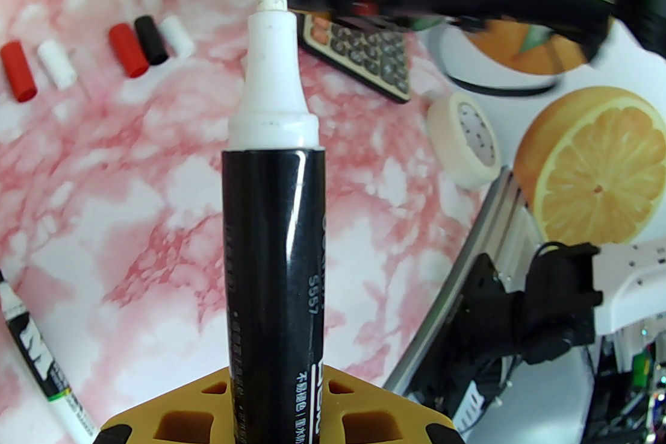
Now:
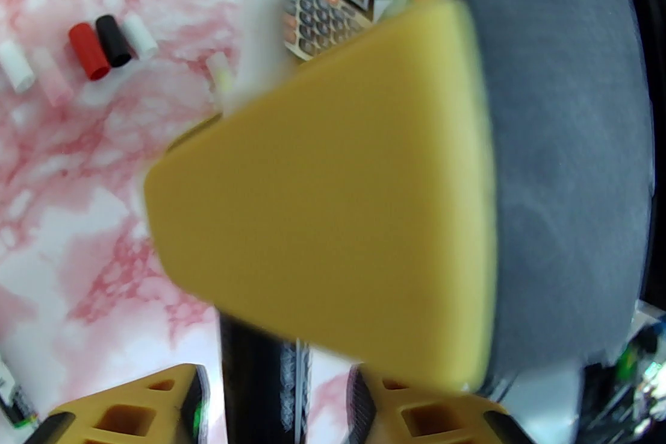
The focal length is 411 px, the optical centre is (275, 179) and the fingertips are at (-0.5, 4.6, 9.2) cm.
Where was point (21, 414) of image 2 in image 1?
[57, 389]
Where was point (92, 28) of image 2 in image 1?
[131, 27]
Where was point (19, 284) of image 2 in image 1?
[59, 268]
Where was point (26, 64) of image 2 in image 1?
[68, 62]
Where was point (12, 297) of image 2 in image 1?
[52, 280]
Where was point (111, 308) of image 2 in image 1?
[144, 291]
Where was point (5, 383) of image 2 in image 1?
[42, 359]
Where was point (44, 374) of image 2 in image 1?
[79, 351]
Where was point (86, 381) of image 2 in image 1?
[118, 359]
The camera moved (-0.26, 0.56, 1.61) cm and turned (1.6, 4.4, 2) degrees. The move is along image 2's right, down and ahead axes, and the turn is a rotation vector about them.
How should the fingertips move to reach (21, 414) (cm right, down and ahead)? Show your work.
Match in image 1: (57, 389)
Lens distortion: small
With the camera's turn undone = (57, 389) rotated by (-1.6, -4.4, -2) degrees = (19, 422)
Parallax in y = 422 - 414 = 8 px, too small to triangulate
Depth by eye: about 12.3 cm
Right of the camera: about -10.8 cm
Down from the camera: about 10.0 cm
Offset = (right, down, depth) - fingertips = (-10.8, 10.0, 12.3) - (-0.5, 4.6, 9.2) = (-10.3, 5.4, 3.1) cm
If I closed now, would that point be between the fingertips? no
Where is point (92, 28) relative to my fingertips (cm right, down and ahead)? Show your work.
Match in image 1: (131, 27)
Lens distortion: too large to triangulate
Depth by eye: about 22.8 cm
Right of the camera: about -11.7 cm
Down from the camera: about -9.7 cm
Offset = (right, down, depth) - fingertips = (-11.7, -9.7, 22.8) - (-0.5, 4.6, 9.2) = (-11.2, -14.3, 13.6) cm
If I closed now, would that point be between the fingertips? no
